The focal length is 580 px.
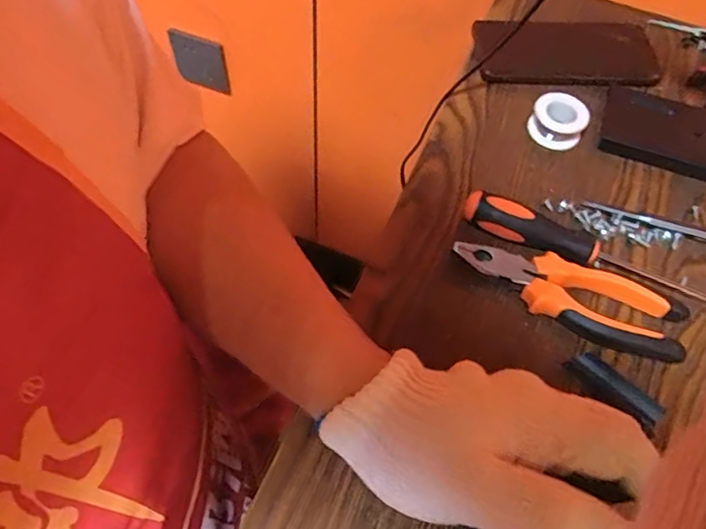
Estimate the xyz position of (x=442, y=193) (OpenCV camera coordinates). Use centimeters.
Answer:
(6.7, -5.3, 43.2)

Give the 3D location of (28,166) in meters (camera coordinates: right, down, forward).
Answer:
(-0.111, -0.034, 0.205)

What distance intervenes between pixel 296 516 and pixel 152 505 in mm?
79

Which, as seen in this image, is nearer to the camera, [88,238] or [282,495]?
[88,238]

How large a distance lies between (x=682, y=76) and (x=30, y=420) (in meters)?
0.533

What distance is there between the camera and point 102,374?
9.63 inches

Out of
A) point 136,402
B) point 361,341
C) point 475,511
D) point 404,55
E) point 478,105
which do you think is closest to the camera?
point 475,511

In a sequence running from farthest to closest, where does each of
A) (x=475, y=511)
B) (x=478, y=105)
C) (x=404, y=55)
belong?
(x=404, y=55) → (x=478, y=105) → (x=475, y=511)

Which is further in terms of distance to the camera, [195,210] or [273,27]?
[273,27]

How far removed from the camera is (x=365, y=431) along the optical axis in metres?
0.258

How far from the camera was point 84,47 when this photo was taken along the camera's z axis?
0.255 metres

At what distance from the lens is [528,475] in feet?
0.768

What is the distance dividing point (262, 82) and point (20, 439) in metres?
0.739

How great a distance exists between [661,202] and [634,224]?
4.5 centimetres

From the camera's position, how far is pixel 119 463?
0.257 m

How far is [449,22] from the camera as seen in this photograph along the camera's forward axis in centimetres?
72.7

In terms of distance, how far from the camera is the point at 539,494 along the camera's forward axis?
22.9 centimetres

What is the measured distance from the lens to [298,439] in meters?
0.333

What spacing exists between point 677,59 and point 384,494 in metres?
0.469

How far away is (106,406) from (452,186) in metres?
0.283

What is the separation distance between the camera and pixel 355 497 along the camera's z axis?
1.051 ft

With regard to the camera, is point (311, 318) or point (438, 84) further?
point (438, 84)

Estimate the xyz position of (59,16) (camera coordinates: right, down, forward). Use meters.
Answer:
(-0.116, -0.099, 0.236)
